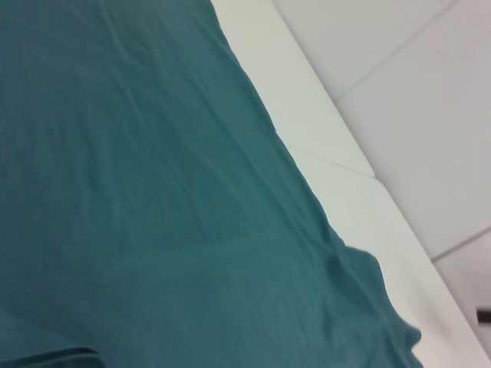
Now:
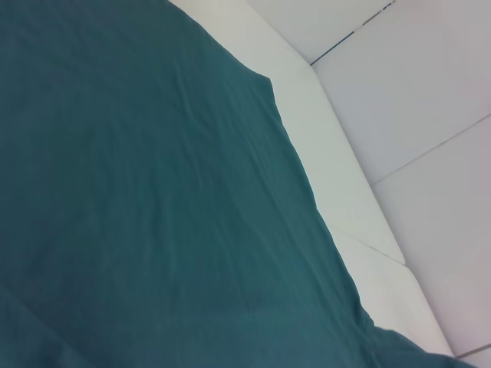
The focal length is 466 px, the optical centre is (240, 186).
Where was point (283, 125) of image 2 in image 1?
[231, 49]
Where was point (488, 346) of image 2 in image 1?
[461, 244]
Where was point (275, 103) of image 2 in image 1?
[219, 26]
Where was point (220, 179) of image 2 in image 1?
[162, 116]
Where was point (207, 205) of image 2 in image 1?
[149, 145]
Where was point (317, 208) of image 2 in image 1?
[277, 133]
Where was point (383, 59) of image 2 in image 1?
out of view
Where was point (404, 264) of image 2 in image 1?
[374, 177]
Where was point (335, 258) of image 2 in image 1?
[299, 182]
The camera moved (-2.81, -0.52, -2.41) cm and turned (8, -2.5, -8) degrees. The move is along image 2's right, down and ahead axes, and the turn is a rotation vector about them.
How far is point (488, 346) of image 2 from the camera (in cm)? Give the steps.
In image 1: (461, 244)
Lens distortion: small
Without the rotation = (461, 244) rotated by (-8, 2.5, 8) degrees = (479, 347)
Parallax in x = 479 - 488 = -9 px, too small to triangulate
Estimated depth ≈ 78.1 cm
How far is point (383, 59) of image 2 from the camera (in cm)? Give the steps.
In image 1: out of view, so can't triangulate
Estimated depth ≈ 110.2 cm
